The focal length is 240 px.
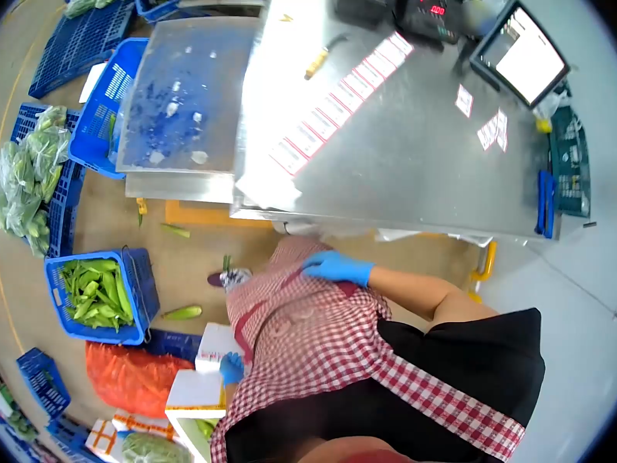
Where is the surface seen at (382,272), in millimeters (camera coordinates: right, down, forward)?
(129, 72, 399)

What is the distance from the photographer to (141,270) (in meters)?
0.977

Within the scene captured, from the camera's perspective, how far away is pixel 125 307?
2.813ft

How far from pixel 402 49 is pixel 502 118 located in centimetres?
49.3

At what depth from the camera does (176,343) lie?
108.4 centimetres

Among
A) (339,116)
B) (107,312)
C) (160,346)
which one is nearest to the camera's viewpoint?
(339,116)

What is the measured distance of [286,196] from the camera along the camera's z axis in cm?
45.0

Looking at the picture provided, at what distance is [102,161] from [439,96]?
157.9cm

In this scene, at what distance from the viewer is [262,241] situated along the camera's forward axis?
1.335 metres

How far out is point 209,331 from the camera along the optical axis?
1013 mm

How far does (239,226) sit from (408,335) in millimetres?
1114

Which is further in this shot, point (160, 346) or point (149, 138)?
point (160, 346)

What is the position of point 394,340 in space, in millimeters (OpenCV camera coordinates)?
(129, 162, 310)

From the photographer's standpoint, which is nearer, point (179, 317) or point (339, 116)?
point (339, 116)

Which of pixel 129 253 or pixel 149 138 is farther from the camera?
pixel 129 253

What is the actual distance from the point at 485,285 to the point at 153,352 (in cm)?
253.7

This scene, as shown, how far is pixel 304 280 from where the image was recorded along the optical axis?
1.841 feet

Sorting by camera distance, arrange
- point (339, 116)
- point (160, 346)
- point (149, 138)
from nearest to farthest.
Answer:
point (339, 116)
point (149, 138)
point (160, 346)

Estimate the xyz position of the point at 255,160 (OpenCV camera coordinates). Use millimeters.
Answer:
(-104, -141, 445)

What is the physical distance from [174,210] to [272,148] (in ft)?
3.023

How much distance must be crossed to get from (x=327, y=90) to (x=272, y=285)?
1.756 feet

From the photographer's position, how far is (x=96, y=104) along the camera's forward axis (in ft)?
2.341

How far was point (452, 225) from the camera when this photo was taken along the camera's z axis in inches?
25.61
